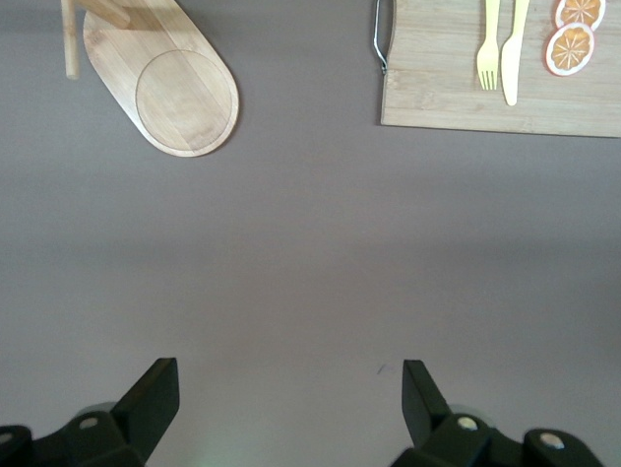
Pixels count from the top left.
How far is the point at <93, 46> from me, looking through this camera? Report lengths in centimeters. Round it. 46
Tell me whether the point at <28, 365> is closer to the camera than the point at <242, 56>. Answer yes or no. no
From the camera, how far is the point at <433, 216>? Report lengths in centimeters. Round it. 53
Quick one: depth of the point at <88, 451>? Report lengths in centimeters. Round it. 9
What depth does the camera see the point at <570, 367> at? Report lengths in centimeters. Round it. 59
